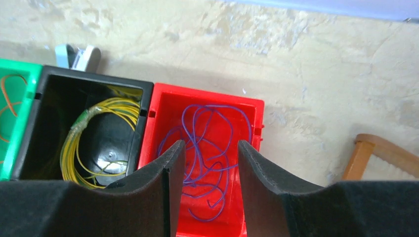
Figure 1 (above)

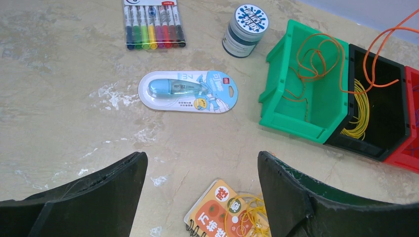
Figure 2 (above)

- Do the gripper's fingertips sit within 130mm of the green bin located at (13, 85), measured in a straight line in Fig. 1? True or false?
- False
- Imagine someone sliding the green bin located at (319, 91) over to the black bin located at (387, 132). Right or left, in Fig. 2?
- Right
